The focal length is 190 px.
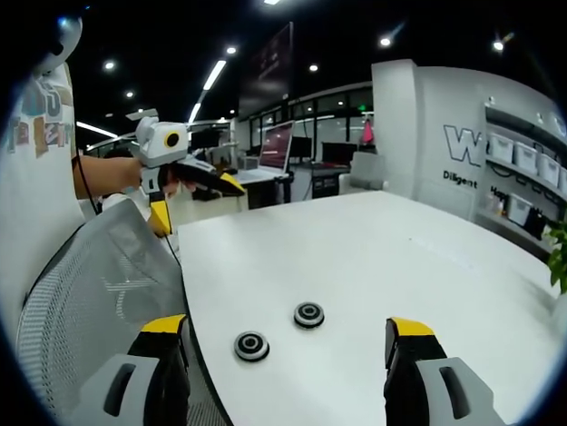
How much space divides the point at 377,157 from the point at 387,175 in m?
0.265

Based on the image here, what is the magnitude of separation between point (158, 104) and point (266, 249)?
14.307 feet

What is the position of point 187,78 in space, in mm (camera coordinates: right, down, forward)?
(-1726, -2436, 2488)

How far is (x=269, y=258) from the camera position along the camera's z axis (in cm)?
41.1

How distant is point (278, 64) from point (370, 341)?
2.703 feet

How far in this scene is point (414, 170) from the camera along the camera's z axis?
6.120ft

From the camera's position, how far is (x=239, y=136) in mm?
4690

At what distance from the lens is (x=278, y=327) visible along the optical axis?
0.236 metres

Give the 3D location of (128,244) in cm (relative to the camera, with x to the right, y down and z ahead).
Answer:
(-27.9, 5.2, 25.7)

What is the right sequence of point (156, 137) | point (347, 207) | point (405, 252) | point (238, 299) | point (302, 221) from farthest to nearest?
1. point (347, 207)
2. point (302, 221)
3. point (405, 252)
4. point (238, 299)
5. point (156, 137)

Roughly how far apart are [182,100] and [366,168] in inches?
150.32

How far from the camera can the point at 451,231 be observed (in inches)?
21.25

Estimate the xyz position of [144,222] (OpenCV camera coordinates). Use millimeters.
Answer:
(-287, 16, 320)

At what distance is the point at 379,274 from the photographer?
344 mm

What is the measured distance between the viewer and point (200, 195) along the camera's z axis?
3168mm

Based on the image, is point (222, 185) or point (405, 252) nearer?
point (222, 185)

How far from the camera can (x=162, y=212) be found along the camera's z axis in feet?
0.656

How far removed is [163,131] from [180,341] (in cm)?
26.8

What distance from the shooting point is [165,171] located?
10.79 inches

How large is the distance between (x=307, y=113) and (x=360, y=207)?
3.775m

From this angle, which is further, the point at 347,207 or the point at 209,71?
the point at 209,71

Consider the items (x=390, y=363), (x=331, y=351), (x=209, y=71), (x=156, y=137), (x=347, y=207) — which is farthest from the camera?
(x=209, y=71)

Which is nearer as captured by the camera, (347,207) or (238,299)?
(238,299)
